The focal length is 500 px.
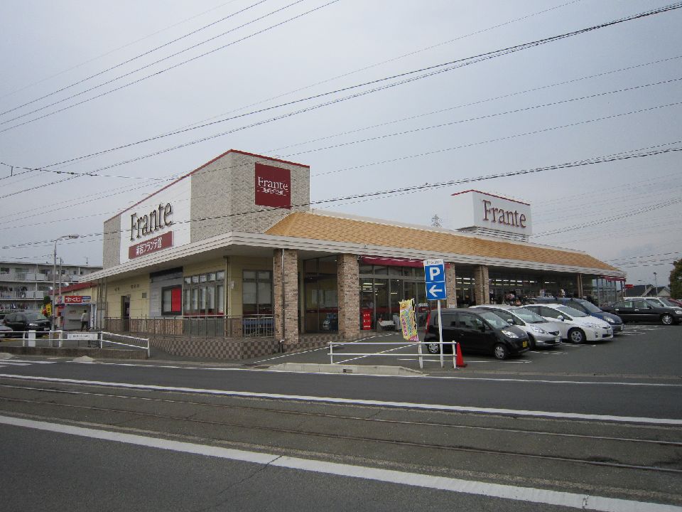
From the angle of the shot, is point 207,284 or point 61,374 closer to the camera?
point 61,374

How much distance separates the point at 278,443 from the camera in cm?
712

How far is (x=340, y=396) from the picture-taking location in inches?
422

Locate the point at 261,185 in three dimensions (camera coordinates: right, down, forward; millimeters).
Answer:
(-3913, -3492, 24594)

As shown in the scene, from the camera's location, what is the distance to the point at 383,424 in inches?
316

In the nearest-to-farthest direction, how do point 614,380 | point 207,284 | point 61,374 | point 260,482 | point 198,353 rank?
point 260,482
point 614,380
point 61,374
point 198,353
point 207,284

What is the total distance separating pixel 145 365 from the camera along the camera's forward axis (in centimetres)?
2016

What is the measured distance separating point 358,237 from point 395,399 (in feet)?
50.2

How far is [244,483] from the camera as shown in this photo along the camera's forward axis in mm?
5430

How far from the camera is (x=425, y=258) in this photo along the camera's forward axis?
27047mm

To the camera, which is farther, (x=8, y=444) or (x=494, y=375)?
(x=494, y=375)

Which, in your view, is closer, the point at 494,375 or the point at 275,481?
the point at 275,481

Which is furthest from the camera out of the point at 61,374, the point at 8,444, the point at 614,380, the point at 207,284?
the point at 207,284

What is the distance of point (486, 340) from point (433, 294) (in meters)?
2.48

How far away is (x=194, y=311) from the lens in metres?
26.9

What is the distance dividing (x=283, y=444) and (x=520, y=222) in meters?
37.7

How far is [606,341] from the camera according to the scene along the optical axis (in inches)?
776

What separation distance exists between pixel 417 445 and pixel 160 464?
3319 millimetres

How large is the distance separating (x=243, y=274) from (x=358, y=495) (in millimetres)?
19693

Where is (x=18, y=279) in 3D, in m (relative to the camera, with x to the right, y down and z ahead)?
(-48.78, 3.60, 75.38)

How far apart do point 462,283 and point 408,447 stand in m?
24.9

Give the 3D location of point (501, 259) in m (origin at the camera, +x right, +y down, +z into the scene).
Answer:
(10.34, 0.21, 32.00)

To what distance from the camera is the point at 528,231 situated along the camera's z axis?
136ft
